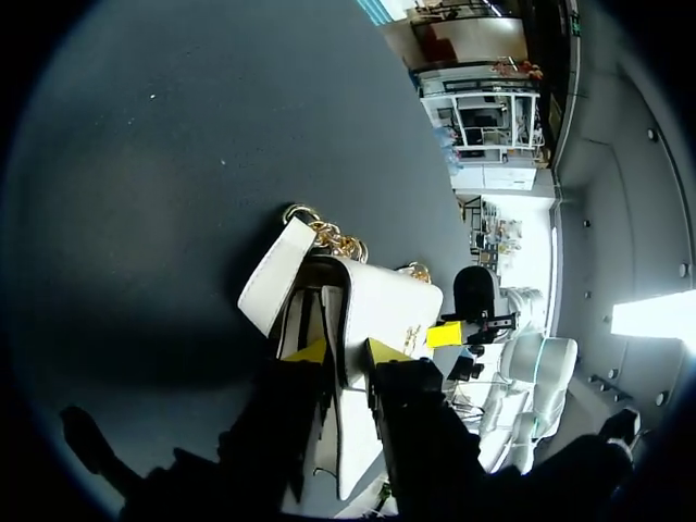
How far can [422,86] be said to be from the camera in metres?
2.447

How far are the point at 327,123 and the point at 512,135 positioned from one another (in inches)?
160.28

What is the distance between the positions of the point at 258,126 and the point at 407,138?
0.707 feet

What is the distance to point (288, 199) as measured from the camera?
114 mm

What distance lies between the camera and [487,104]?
2.158m

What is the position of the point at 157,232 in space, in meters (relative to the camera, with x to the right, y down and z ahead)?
(-0.068, -0.009, 0.061)

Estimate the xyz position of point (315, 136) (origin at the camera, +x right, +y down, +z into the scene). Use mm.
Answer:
(-19, -74, 125)

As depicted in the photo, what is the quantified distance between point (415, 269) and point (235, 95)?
24.0cm

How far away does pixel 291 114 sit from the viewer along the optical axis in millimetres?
107

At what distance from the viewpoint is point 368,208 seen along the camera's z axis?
7.17 inches

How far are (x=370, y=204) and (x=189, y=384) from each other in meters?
0.173

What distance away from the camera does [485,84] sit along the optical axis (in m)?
1.836

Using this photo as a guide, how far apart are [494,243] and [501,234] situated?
48.9 cm

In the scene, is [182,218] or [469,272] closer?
[182,218]

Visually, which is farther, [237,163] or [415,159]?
[415,159]

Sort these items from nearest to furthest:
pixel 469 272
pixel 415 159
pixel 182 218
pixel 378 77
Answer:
pixel 182 218 → pixel 378 77 → pixel 415 159 → pixel 469 272

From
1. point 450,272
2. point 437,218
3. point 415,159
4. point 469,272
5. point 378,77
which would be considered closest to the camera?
point 378,77

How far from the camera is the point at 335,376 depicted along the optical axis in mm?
99

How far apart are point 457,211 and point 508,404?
1.865 m

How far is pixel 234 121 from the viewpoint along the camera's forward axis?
80 millimetres

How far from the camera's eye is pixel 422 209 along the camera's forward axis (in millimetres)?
310

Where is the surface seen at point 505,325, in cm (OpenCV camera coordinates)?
(19.3, 8.2, 22.6)

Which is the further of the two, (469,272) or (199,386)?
(469,272)
